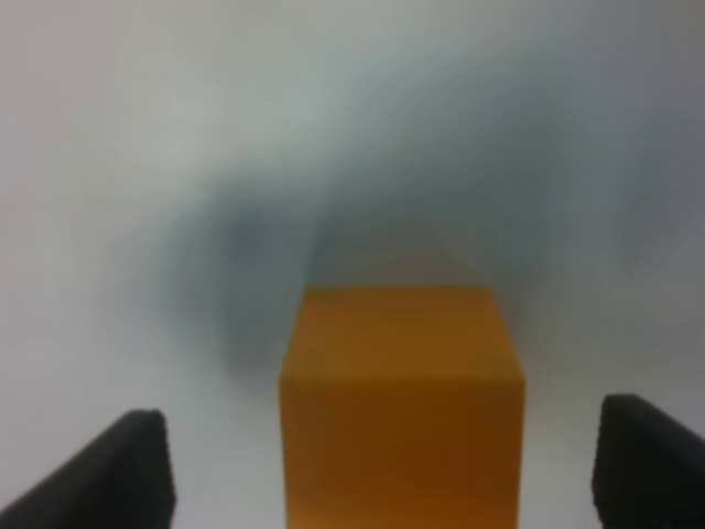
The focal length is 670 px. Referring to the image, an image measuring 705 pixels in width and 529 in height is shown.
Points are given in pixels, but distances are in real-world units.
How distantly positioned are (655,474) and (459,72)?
3.16 inches

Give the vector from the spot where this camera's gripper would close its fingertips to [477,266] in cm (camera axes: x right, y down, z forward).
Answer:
(2.4, -3.0, 2.6)

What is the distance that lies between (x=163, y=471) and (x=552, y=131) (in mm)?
98

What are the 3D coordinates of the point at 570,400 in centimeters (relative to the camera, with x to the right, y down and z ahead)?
(5.0, 3.1, 15.6)

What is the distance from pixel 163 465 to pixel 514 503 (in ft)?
0.195

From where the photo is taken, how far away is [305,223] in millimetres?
144

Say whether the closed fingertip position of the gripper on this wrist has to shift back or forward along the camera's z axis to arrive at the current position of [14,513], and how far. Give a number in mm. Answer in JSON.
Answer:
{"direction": "back", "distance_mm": 36}

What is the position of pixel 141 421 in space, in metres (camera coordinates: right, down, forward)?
(-0.035, 0.025, 0.110)

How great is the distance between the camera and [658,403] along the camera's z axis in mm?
156

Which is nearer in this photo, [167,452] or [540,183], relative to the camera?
[167,452]

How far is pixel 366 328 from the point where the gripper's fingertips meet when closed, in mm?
19

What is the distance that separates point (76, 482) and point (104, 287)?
67mm

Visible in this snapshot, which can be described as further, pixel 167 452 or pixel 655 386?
pixel 655 386

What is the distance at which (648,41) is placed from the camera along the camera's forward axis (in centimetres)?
13.0

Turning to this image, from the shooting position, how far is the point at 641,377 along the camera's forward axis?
15.3 centimetres

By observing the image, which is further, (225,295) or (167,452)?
(225,295)

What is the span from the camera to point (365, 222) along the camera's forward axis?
14.4cm

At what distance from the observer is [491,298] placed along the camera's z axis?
0.470 ft

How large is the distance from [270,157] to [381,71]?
2.9 centimetres

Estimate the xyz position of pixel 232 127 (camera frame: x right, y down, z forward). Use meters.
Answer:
(-0.025, -0.028, 0.138)

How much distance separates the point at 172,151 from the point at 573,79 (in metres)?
0.082

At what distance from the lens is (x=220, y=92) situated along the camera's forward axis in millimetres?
136

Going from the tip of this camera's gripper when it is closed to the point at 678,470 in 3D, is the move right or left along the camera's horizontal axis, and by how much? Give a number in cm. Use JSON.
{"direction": "right", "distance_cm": 4.1}

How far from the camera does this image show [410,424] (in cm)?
10.8

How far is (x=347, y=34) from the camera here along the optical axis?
132mm
